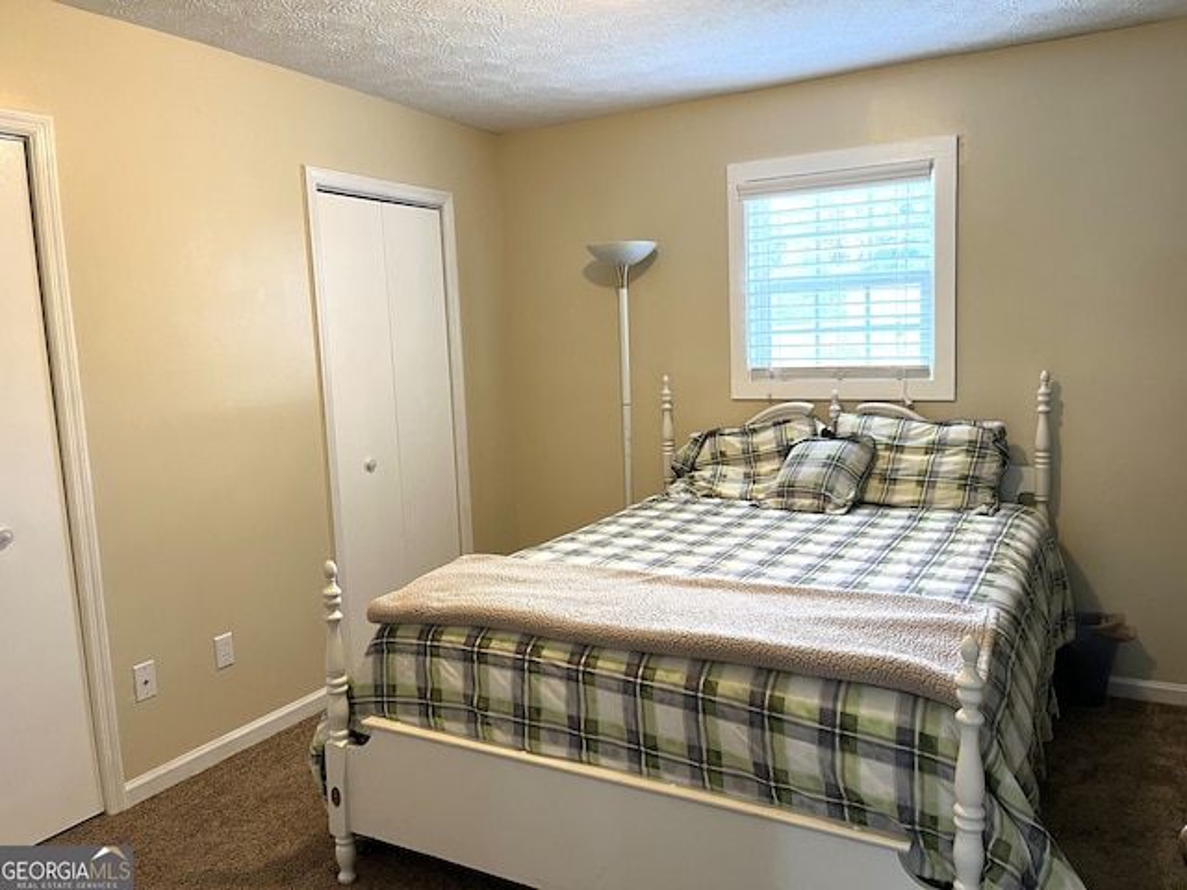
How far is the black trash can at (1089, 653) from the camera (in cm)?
312.9
